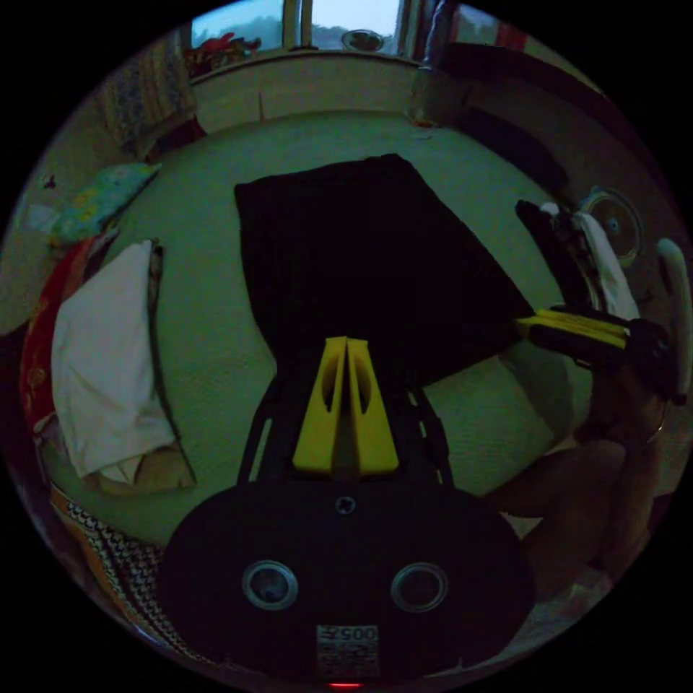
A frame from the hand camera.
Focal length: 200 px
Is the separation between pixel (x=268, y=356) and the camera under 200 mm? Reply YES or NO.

NO

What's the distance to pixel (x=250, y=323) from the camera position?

418 mm

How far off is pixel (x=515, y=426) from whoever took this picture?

391 mm

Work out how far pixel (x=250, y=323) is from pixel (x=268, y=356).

92 mm

